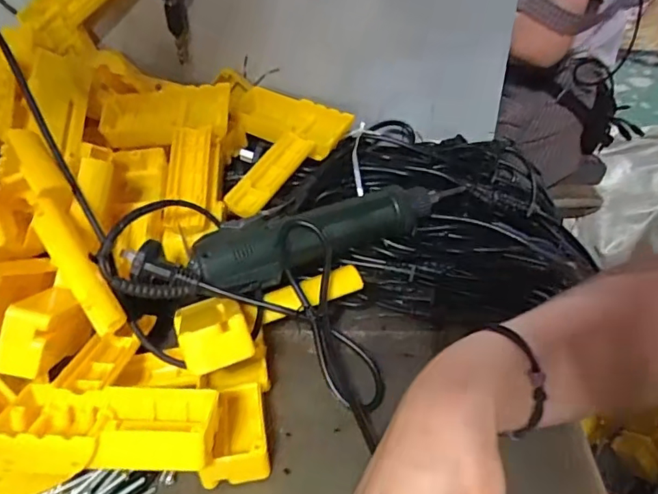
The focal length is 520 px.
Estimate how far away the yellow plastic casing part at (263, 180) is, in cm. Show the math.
Opposite edges: (303, 138), (233, 213)
Real size ≈ 9.1 cm
Apparent size = √((303 − 233)² + (213 − 138)²) = 103 px
Depth = focal length × real size / apparent size = 520 × 9.1 / 103 = 45.9 cm
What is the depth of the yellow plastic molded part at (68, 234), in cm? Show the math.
Opposite edges: (15, 129), (107, 333)
Real size ≈ 15.4 cm
Apparent size = √((107 − 15)² + (333 − 129)²) = 224 px
Depth = focal length × real size / apparent size = 520 × 15.4 / 224 = 35.8 cm
